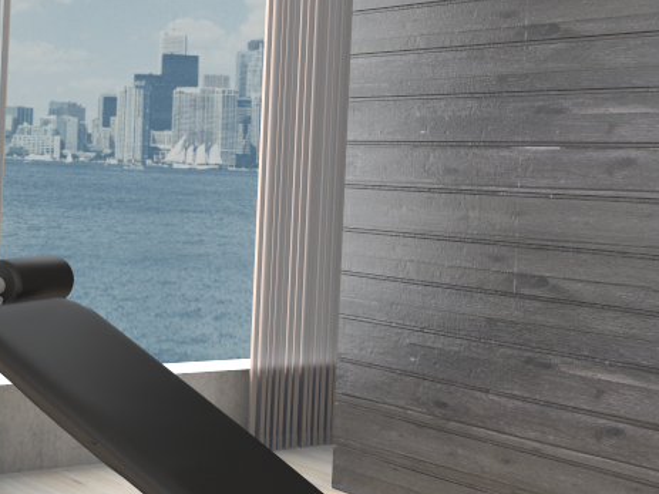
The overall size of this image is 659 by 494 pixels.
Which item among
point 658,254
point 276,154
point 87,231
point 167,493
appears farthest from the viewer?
point 87,231

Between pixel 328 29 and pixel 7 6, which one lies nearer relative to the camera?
pixel 7 6

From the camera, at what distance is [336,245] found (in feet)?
14.2

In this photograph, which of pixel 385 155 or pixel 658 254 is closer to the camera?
pixel 658 254

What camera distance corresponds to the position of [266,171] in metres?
4.17

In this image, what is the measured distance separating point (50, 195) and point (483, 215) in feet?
97.5

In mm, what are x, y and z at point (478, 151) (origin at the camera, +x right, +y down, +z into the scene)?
(383, -248, 3330)

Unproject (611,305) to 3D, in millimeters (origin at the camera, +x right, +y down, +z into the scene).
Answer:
(644, 132, 3035)

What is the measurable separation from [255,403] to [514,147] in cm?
137

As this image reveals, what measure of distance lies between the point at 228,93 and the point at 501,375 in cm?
2997

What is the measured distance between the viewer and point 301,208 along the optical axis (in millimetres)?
4235

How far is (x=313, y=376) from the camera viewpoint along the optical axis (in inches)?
171

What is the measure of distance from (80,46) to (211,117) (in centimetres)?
388

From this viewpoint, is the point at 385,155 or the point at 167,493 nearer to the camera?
the point at 167,493

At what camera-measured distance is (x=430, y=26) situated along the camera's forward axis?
346cm

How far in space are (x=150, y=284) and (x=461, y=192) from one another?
1171 inches

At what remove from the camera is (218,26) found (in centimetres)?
3262

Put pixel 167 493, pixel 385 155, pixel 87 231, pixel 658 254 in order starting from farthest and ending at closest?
pixel 87 231 → pixel 385 155 → pixel 658 254 → pixel 167 493

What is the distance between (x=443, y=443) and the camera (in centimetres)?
343

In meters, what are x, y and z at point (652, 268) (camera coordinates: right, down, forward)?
(0.72, 0.04, 2.95)

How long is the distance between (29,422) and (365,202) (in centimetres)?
118

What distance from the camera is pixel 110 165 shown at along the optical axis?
106ft

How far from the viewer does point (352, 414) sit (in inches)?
145
